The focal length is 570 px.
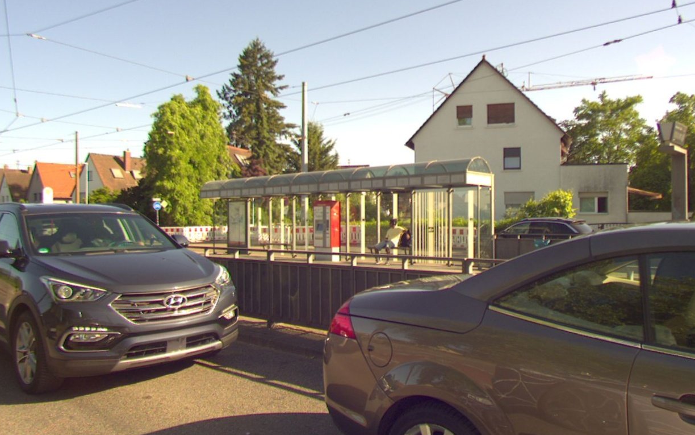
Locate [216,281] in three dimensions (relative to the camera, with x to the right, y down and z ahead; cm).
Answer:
(-127, 60, 559)

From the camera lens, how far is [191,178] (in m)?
45.1

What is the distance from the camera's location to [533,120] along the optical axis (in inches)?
1373

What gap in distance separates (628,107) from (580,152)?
580cm

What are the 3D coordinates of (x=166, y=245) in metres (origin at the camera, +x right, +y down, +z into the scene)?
(-2.05, 0.30, 6.54)

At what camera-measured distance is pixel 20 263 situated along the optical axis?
17.9 feet

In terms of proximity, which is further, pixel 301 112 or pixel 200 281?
pixel 301 112

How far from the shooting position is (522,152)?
35039 mm

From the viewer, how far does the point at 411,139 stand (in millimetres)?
37214

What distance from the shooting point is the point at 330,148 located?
6506 cm

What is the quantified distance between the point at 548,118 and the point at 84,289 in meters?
33.5

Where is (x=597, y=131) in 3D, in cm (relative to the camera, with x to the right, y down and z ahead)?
(2368, -798, 5263)

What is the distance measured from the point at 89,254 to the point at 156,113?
4328cm

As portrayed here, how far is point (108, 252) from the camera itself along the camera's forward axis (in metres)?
5.77

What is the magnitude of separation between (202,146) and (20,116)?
27.2 m

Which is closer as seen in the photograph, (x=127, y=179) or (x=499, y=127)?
(x=499, y=127)

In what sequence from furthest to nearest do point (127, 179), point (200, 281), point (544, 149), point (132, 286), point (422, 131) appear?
point (127, 179), point (422, 131), point (544, 149), point (200, 281), point (132, 286)

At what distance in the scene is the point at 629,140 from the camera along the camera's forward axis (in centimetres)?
5541

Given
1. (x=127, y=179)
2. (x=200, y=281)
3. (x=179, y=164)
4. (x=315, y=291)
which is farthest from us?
(x=127, y=179)

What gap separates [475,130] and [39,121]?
80.4 ft

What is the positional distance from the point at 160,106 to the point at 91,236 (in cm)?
4267

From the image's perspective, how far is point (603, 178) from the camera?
110ft

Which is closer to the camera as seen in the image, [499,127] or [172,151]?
[499,127]
